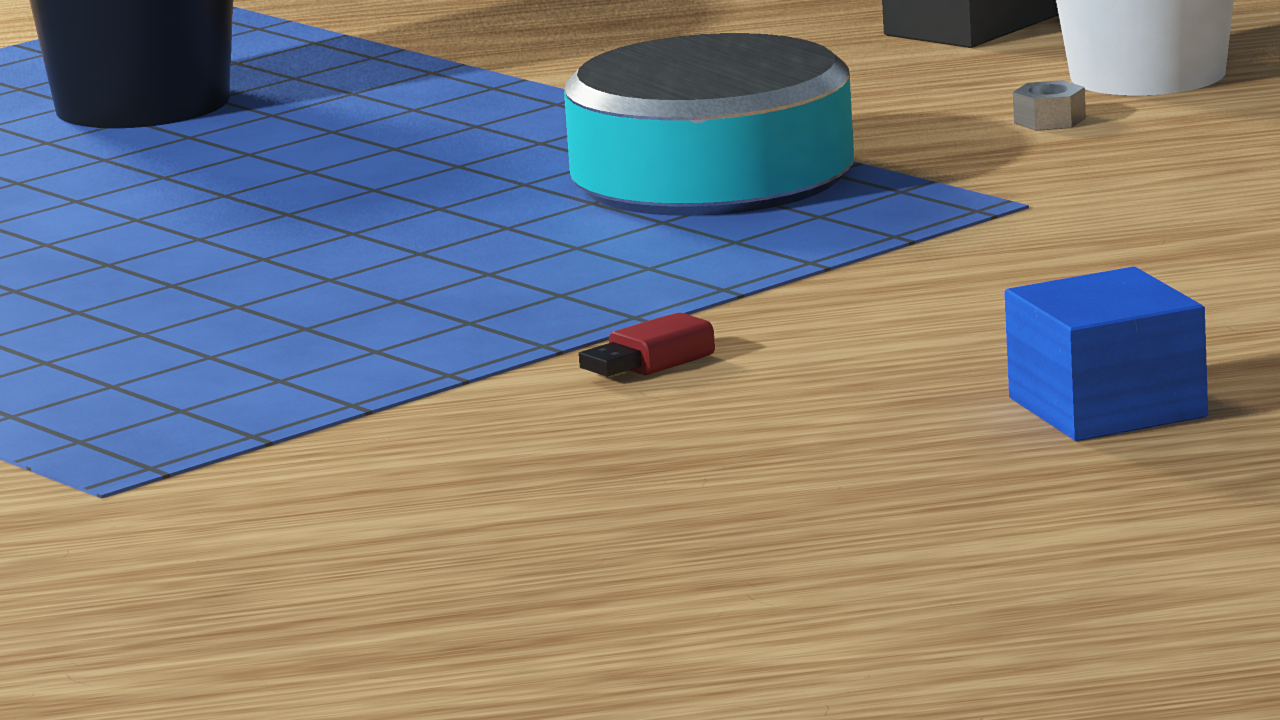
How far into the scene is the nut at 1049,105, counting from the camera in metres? 1.57
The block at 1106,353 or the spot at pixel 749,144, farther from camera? spot at pixel 749,144
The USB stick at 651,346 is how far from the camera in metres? 1.37
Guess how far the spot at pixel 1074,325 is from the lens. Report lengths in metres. 1.29
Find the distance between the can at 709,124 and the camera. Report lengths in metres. 1.49
